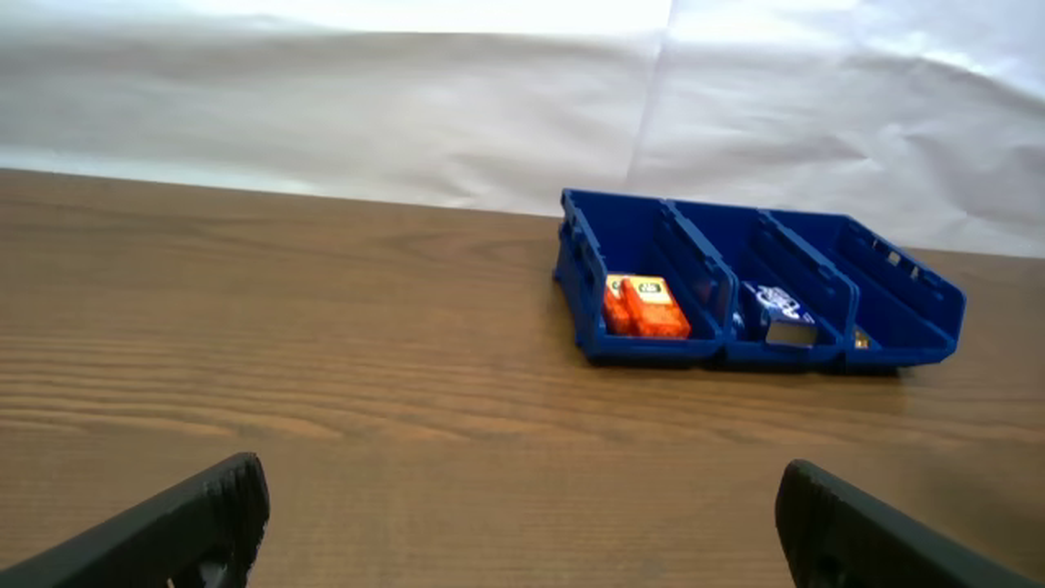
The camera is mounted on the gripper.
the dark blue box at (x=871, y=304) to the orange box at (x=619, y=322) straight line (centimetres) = 24
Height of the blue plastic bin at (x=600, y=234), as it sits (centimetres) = 9
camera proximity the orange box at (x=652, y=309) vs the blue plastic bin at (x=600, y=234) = orange box
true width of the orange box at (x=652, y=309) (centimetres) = 4
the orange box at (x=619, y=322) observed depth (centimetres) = 39
